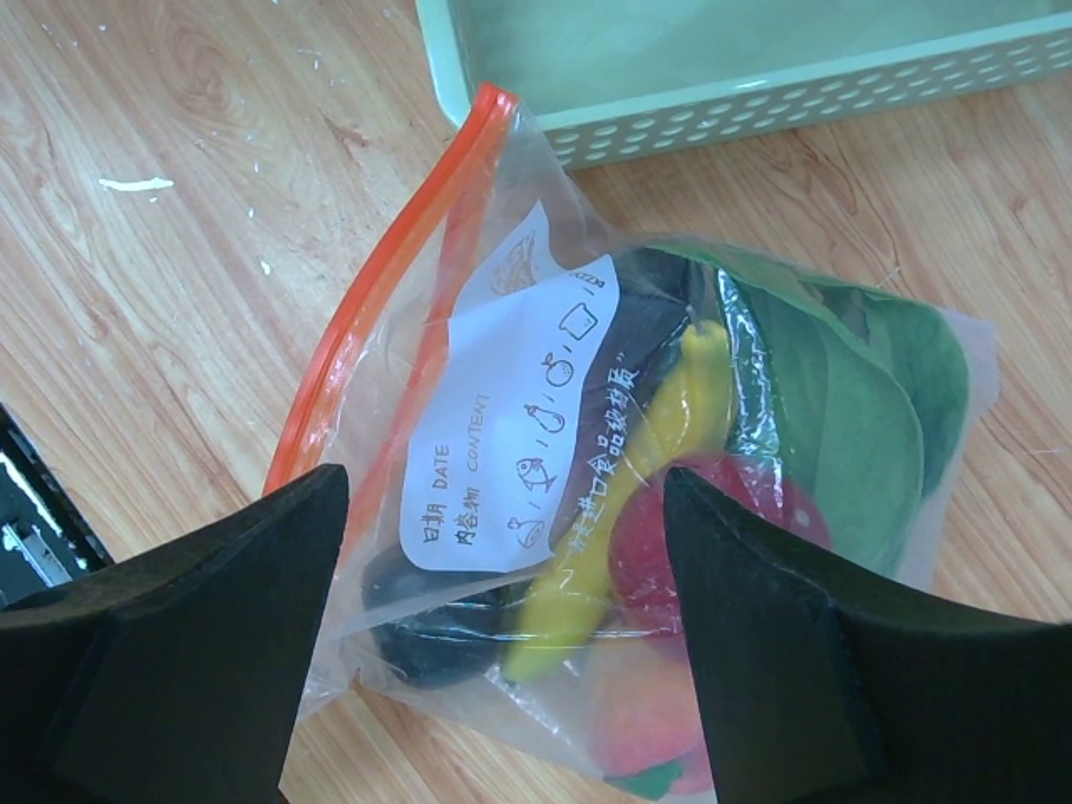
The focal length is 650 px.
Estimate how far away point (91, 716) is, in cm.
6.3
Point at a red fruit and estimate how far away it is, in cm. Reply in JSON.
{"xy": [642, 573], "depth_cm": 21.4}
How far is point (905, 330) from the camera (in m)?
0.23
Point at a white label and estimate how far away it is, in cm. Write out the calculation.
Location: (493, 443)
Edges: (461, 569), (549, 243)
Apparent size = sqrt((549 - 461)^2 + (569 - 243)^2) = 338 px
True size: about 10.8 cm
Distance = focal length * true size / apparent size = 650 * 10.8 / 338 = 20.8 cm
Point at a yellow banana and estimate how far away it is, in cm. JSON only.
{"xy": [690, 411], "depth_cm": 21.4}
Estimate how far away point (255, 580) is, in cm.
10.0
